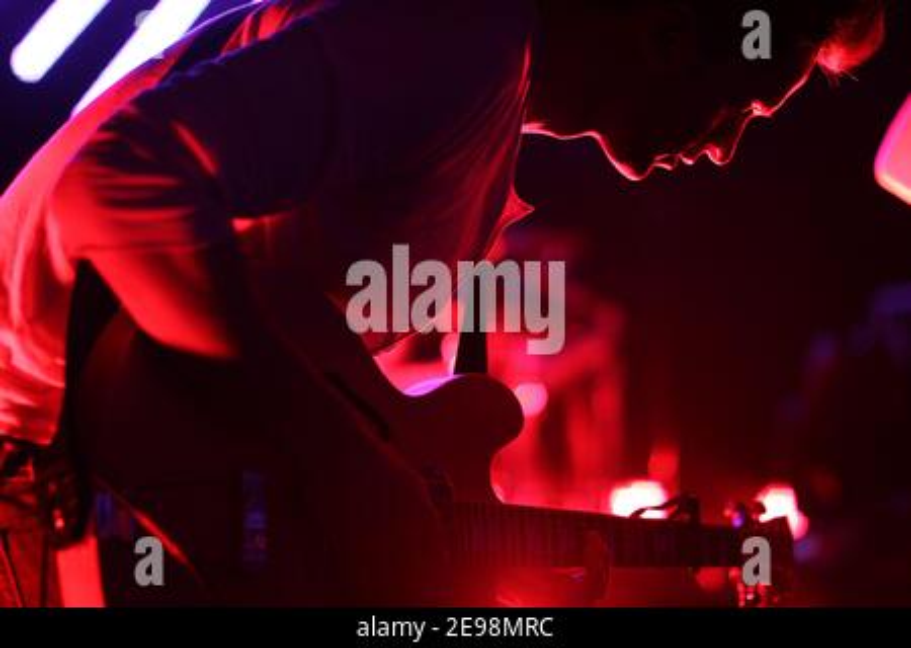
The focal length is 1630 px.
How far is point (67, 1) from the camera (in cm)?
235.0
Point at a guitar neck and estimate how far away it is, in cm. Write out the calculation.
Location: (573, 533)
Opposite edges: (450, 529), (739, 547)
Size in the image = √((739 - 450)² + (547 - 529)²) = 290 px
True size ≈ 31.7 cm
Distance = focal length × true size / size in the image = 1630 × 31.7 / 290 = 178.2 cm
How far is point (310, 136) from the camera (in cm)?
142.6
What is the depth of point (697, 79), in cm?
186.0
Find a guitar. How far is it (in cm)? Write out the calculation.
Location: (426, 446)
Opposite edges: (86, 403), (790, 549)
Size in the image = √((790 - 86)² + (549 - 403)²) = 719 px
True size ≈ 74.3 cm
Distance = focal length × true size / size in the image = 1630 × 74.3 / 719 = 168.4 cm
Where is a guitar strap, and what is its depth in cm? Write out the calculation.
Location: (474, 339)
Opposite edges: (470, 371), (478, 278)
Size in the image = √((478 - 470)² + (371 - 278)²) = 93 px
True size ≈ 11.3 cm
Distance = focal length × true size / size in the image = 1630 × 11.3 / 93 = 198.1 cm
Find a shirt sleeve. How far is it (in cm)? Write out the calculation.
Location: (203, 150)
Opposite edges: (61, 233), (330, 75)
Size in the image = √((330 - 61)² + (233 - 75)²) = 312 px
True size ≈ 26.7 cm
Distance = focal length × true size / size in the image = 1630 × 26.7 / 312 = 139.5 cm
